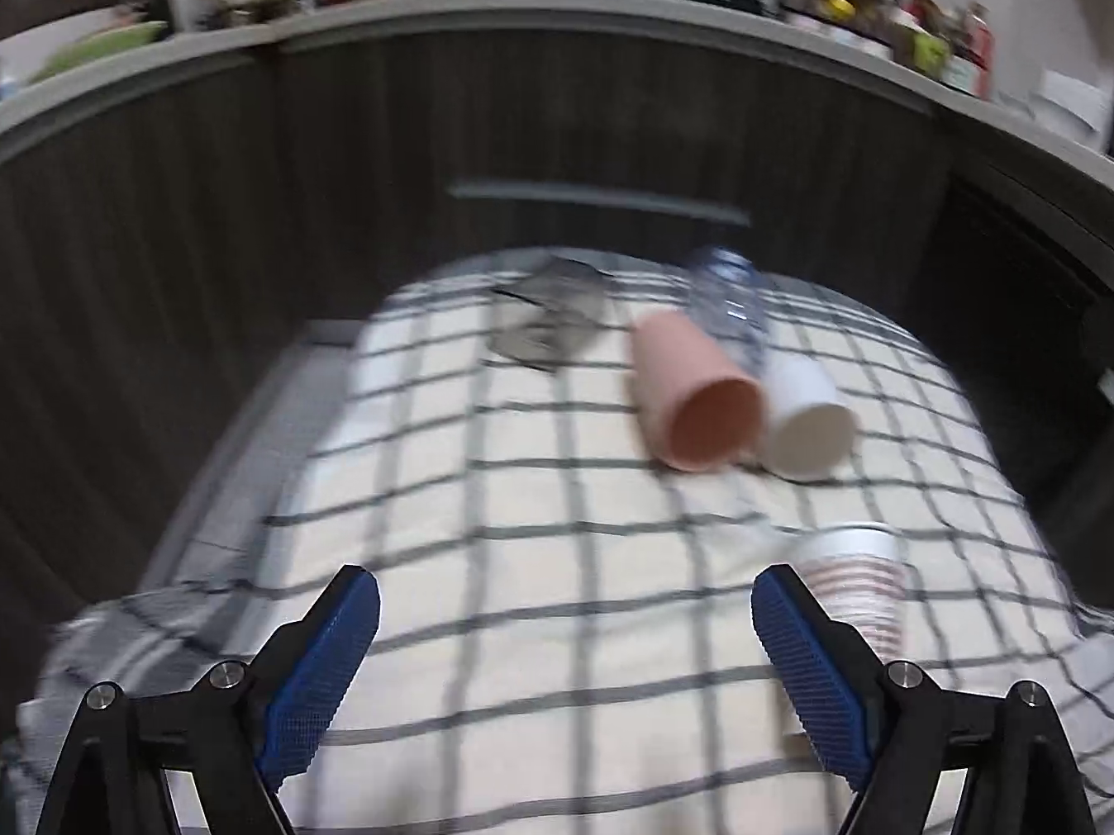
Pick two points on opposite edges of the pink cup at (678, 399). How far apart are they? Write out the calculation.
Physical size ≈ 7.3 cm
Edge pixels: (643, 435), (725, 353)
Apparent size = √((725 − 643)² + (435 − 353)²) = 116 px
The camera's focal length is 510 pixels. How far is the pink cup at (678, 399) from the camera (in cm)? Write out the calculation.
Depth = focal length × physical size ÷ apparent size = 510 × 7.3 ÷ 116 = 32.1 cm
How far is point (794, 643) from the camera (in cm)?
8.6
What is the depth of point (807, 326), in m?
0.480
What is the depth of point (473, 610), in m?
0.246
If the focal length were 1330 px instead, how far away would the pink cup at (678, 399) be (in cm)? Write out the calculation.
Depth = focal length × physical size ÷ apparent size = 1330 × 7.3 ÷ 116 = 83.7 cm
